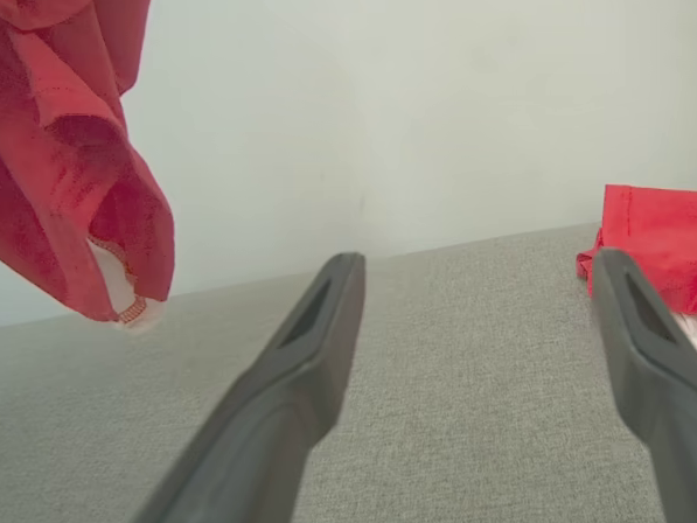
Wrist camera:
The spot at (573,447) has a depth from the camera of 23 cm.
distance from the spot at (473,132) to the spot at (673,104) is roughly 20 cm
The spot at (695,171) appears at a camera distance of 52 cm.
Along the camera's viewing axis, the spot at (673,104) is 50 cm out.
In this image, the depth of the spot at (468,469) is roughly 24 cm.
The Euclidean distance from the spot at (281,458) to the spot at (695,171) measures 58 cm.
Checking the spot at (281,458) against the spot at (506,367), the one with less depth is the spot at (281,458).
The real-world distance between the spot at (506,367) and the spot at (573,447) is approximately 6 cm.
